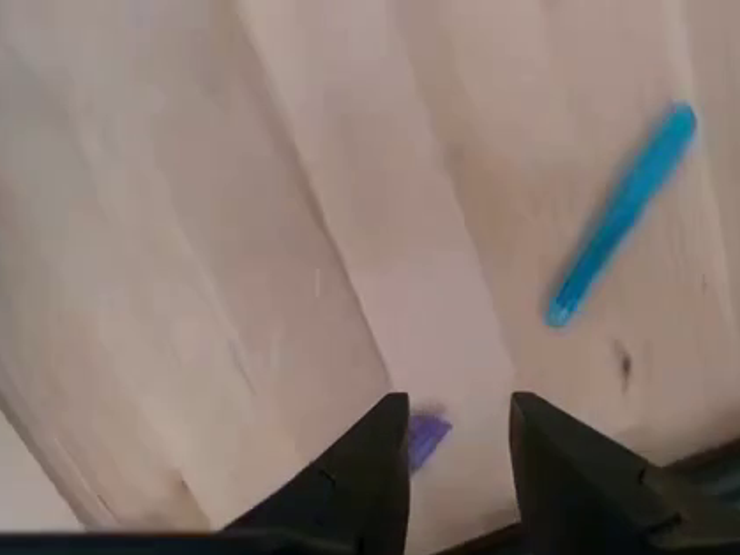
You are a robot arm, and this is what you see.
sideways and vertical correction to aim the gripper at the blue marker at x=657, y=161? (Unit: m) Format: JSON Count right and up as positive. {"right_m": 0.078, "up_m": 0.040}
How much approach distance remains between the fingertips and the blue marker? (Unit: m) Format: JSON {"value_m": 0.118}
